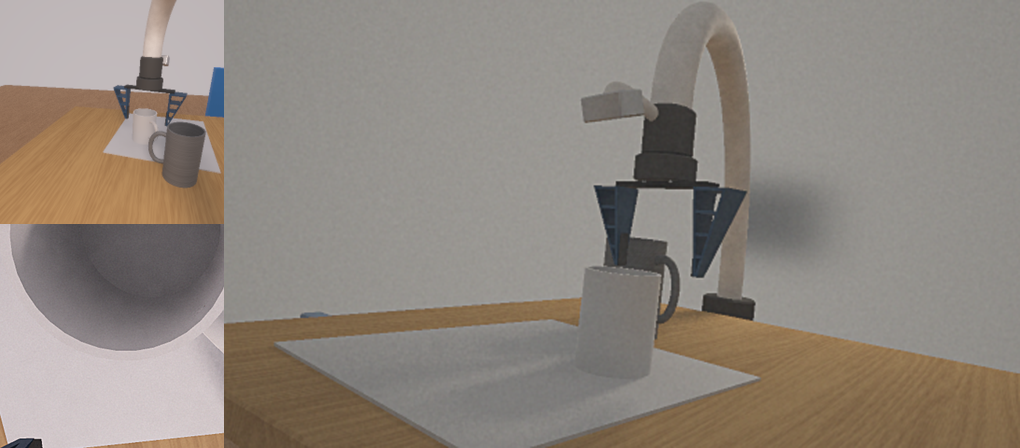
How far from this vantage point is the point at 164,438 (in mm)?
241

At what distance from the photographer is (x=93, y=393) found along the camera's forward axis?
241 mm

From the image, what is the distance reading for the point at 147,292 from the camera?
0.22 metres

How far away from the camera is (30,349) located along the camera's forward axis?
0.24 metres

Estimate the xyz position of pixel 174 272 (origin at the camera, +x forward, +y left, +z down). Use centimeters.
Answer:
(21.2, -2.9, -2.9)

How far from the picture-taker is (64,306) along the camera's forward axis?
0.16m

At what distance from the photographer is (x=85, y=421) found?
24.5cm

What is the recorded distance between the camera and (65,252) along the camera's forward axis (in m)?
0.19

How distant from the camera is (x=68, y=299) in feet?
0.54

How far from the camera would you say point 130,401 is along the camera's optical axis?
0.24 meters
